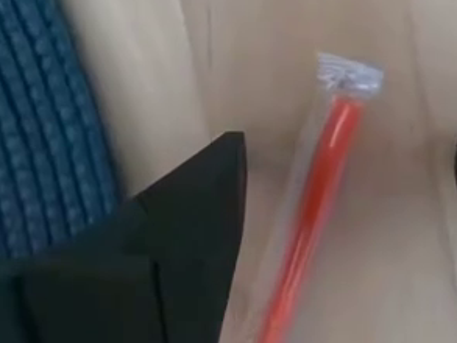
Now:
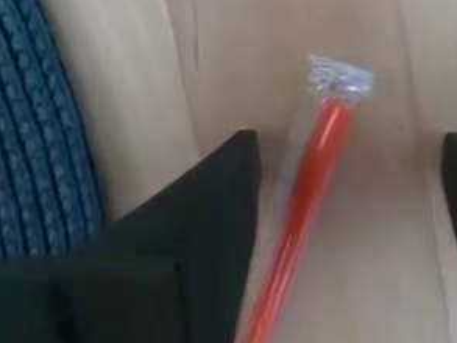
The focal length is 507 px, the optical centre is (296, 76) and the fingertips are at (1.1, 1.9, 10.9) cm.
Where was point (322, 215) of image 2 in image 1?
[334, 213]
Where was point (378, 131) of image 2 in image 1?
[394, 129]
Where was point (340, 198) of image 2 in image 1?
[352, 196]
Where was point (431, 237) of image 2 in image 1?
[443, 234]
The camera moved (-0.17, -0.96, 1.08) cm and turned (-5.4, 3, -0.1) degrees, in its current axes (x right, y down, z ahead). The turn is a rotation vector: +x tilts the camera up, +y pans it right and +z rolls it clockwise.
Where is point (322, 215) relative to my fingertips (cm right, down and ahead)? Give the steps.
Match in image 1: (334, 213)
Lens distortion: small
Without the rotation = (334, 213) rotated by (5.4, -3, 0.1) degrees = (307, 163)
Parallax in y = 163 - 215 = -52 px
Pixels from centre = 163 - 76 = 87 px
Depth = (focal length * move down - pixels from centre * move ahead) / parallax = (507 * (-0.96) - 87 * 1.08) / (-52) = (-486.72 - 93.96) / (-52) = -580.68 / (-52) = 11.2 cm
Right of the camera = (x - centre x) * depth / focal length = (322 - 296) * 11.2 / 507 = 0.6 cm
Down from the camera = (y - centre y) * depth / focal length = (215 - 76) * 11.2 / 507 = 3.1 cm
Offset = (right, down, depth) - fingertips = (0.6, 3.1, 11.2) - (1.1, 1.9, 10.9) = (-0.5, 1.2, 0.3) cm
Between the fingers? maybe
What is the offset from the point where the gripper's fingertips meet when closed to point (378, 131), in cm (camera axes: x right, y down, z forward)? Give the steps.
Match in image 1: (394, 129)
Lens distortion: small
Without the rotation = (394, 129) rotated by (5.4, -3, 0.1) degrees = (366, 81)
Parallax in y = 81 - 131 = -50 px
Pixels from centre = 81 - 76 = 5 px
Depth = (focal length * move down - pixels from centre * move ahead) / parallax = (507 * (-0.96) - 5 * 1.08) / (-50) = (-486.72 - 5.4) / (-50) = -492.12 / (-50) = 9.8 cm
Right of the camera = (x - centre x) * depth / focal length = (378 - 296) * 9.8 / 507 = 1.6 cm
Down from the camera = (y - centre y) * depth / focal length = (131 - 76) * 9.8 / 507 = 1.1 cm
Offset = (right, down, depth) - fingertips = (1.6, 1.1, 9.8) - (1.1, 1.9, 10.9) = (0.5, -0.8, -1.1) cm
Between the fingers? maybe
